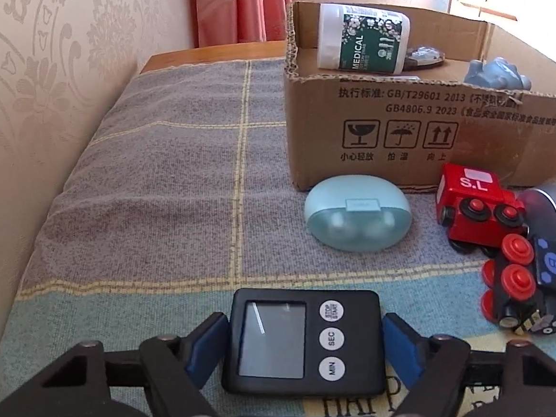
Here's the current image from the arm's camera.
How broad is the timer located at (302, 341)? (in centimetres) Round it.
6cm.

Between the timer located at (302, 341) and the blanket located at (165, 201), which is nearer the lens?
The timer.

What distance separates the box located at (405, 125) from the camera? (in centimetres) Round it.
19cm.

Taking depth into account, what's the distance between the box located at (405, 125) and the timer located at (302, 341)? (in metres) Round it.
0.13m.

